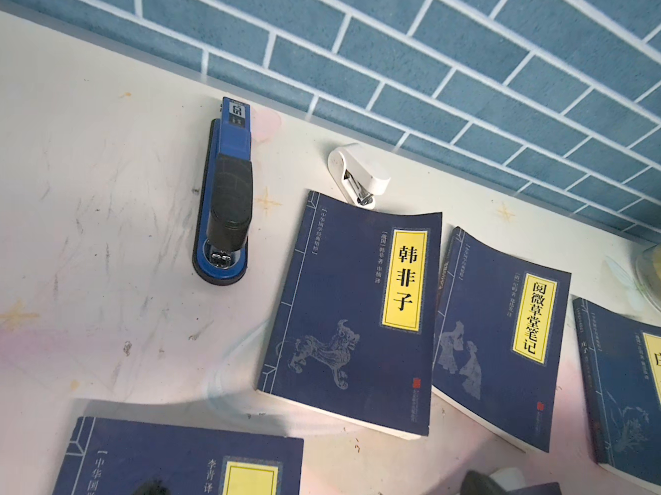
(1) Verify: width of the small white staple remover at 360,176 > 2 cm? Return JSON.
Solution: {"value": true}
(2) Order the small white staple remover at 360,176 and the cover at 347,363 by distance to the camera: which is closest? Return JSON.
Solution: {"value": "cover"}
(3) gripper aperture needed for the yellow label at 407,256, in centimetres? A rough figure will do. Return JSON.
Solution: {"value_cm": 3}
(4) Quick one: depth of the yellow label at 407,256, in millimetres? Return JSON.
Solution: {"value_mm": 300}
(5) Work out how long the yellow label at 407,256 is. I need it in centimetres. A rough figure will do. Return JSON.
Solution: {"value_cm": 9}
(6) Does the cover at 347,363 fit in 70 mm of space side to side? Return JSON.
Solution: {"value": false}
